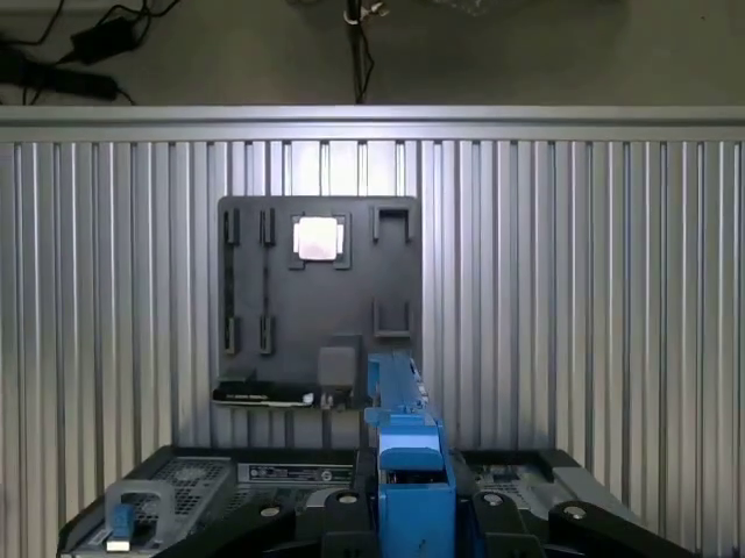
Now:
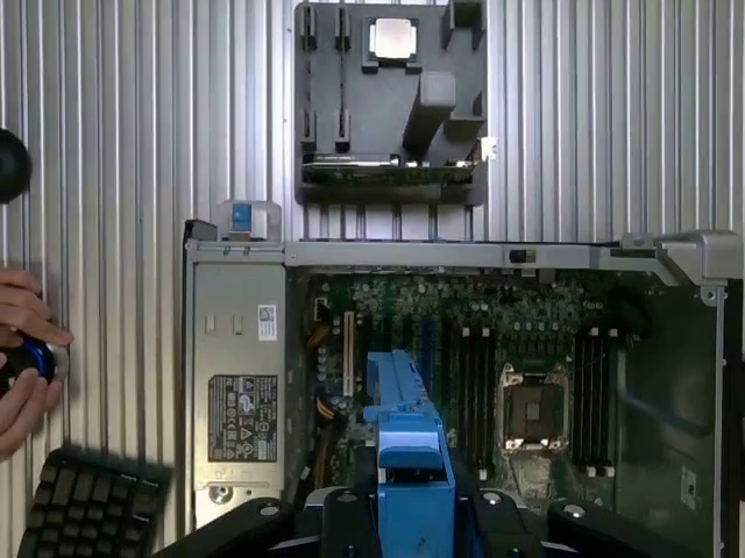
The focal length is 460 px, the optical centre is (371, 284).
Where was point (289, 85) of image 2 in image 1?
[212, 284]
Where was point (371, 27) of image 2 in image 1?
[295, 226]
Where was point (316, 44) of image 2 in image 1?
[238, 243]
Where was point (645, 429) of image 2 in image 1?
out of view
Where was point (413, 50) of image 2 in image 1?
[340, 250]
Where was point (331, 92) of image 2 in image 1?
[255, 293]
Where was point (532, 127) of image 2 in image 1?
[469, 324]
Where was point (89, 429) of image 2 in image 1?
out of view
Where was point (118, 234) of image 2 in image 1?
[39, 439]
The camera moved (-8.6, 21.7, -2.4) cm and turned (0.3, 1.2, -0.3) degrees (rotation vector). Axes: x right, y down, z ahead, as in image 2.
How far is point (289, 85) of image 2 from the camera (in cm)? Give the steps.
In image 1: (212, 284)
Lens distortion: small
Without the rotation = (212, 284) rotated by (-0.3, -1.2, 0.3) degrees = (201, 286)
Parallax in y = 286 - 85 = 201 px
Pixels from centre = 286 - 284 = 2 px
Depth = (focal length * move down - pixels from centre * move ahead) / parallax = (460 * 21.7 - 2 * (-2.4)) / 201 = (9982 - (-4.8)) / 201 = 9986.8 / 201 = 49.7 cm
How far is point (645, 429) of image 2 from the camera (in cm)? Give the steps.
In image 1: out of view, so can't triangulate
Estimated depth ≈ 45.0 cm
